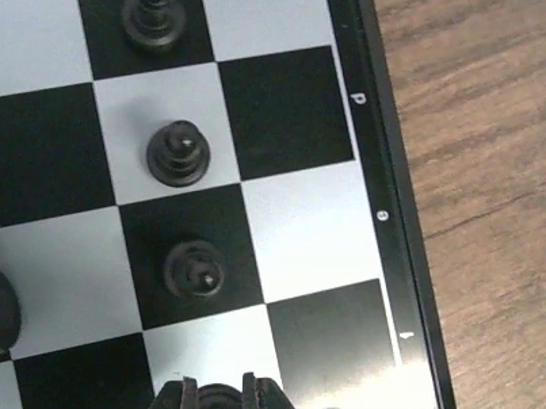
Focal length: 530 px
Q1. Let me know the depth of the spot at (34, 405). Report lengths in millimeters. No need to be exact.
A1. 121

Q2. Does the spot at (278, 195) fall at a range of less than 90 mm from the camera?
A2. No

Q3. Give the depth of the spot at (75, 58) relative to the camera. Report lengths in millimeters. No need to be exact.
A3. 128

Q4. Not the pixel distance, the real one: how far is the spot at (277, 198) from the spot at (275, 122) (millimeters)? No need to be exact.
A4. 20

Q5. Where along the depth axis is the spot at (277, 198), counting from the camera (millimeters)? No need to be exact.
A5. 138

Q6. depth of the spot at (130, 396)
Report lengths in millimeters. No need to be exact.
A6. 126

